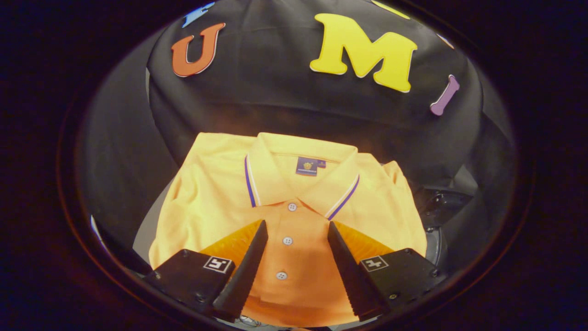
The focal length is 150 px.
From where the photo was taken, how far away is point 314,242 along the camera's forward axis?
0.141 meters

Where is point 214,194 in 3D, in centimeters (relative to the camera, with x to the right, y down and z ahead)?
(-10.5, 3.2, 16.5)

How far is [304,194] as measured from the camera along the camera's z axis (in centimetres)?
18.1

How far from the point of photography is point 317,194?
0.182 metres

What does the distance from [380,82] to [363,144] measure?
0.340m

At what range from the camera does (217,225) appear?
14.0 cm

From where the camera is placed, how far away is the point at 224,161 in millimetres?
209

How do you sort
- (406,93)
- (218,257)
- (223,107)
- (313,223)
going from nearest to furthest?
1. (218,257)
2. (313,223)
3. (406,93)
4. (223,107)

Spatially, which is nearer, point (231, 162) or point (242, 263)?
point (242, 263)

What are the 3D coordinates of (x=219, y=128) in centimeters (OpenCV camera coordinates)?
(-38.0, -23.9, 62.3)

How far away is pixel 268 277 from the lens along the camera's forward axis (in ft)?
0.340

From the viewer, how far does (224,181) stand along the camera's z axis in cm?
18.8

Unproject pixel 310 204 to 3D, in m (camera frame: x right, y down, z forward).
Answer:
(0.015, 0.045, 0.174)

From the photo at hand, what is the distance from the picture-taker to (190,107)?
530mm

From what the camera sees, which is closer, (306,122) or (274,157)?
(274,157)

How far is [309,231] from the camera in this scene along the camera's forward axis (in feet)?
0.494

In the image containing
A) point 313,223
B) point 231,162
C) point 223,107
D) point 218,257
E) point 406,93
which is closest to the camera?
point 218,257

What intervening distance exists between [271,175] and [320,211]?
0.263 ft

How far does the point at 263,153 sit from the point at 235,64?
50.3cm

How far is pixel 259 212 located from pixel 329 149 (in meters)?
0.152

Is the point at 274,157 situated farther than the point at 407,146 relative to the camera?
No

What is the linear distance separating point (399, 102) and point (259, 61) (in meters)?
0.565

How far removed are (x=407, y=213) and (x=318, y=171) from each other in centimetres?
15.3
